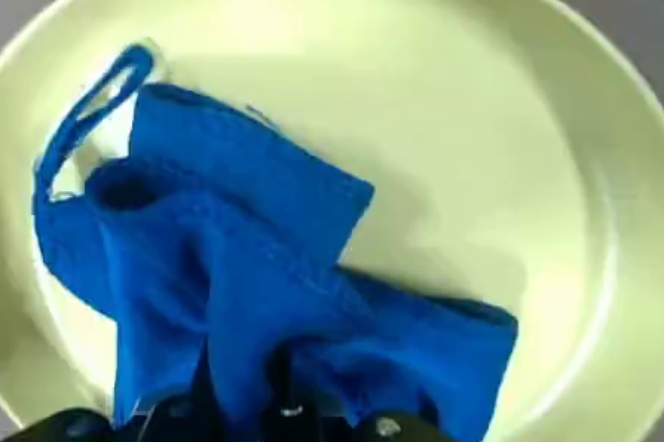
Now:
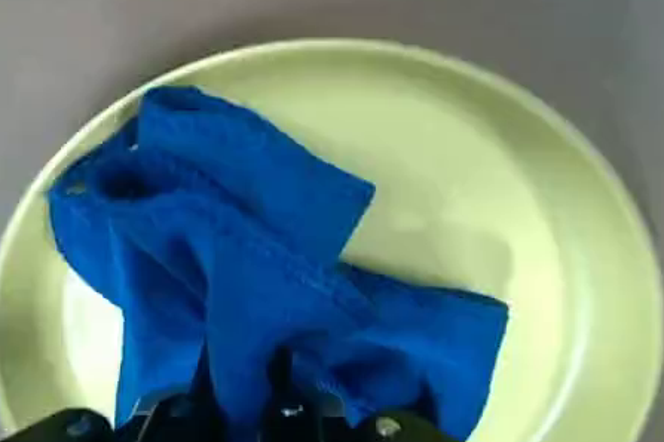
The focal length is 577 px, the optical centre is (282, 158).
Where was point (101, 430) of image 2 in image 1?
on the gripper
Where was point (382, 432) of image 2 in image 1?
on the gripper
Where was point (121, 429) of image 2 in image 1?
on the gripper
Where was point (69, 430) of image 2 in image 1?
on the gripper
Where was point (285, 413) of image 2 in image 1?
on the gripper
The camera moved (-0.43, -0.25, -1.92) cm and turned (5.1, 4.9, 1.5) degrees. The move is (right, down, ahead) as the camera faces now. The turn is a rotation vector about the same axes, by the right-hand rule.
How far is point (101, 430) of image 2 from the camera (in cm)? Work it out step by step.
Same point in image 1: it moves with the camera, so can't triangulate
Estimated depth ≈ 10.4 cm
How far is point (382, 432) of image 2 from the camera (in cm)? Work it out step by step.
Same point in image 1: it moves with the camera, so can't triangulate
Estimated depth ≈ 10.1 cm
